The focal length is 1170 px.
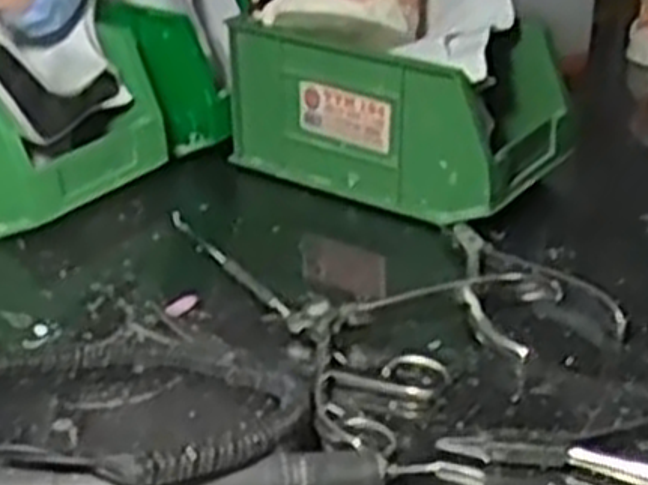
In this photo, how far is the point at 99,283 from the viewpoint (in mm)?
560

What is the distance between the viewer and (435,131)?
597 millimetres

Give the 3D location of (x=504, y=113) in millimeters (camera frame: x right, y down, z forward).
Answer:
(106, -76, 685)

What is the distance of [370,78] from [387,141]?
35mm

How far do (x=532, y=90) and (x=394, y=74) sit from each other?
106 mm

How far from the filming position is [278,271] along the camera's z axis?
27.63 inches

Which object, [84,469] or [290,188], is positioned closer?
[84,469]

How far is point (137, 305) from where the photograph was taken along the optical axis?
1.768ft

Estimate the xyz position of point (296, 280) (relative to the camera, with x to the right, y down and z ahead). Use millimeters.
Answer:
(-16, 22, 697)

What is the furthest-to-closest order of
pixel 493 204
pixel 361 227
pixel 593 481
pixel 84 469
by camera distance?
pixel 361 227 > pixel 493 204 > pixel 593 481 > pixel 84 469

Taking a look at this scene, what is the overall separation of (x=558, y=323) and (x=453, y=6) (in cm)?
21.3

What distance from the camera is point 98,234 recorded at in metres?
0.61

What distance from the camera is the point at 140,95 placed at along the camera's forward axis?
24.87 inches

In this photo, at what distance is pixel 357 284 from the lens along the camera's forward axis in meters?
0.67

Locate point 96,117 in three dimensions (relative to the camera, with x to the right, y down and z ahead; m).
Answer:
(-0.125, -0.069, 0.647)

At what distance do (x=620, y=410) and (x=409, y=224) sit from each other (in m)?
0.19

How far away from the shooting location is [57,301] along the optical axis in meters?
0.55

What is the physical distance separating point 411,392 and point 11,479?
0.17 m

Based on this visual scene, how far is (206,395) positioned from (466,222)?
0.600 ft

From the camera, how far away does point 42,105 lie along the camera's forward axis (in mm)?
555

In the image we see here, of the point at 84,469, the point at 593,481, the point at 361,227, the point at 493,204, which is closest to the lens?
the point at 84,469

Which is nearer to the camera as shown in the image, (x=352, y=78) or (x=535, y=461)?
(x=535, y=461)

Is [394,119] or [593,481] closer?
[593,481]
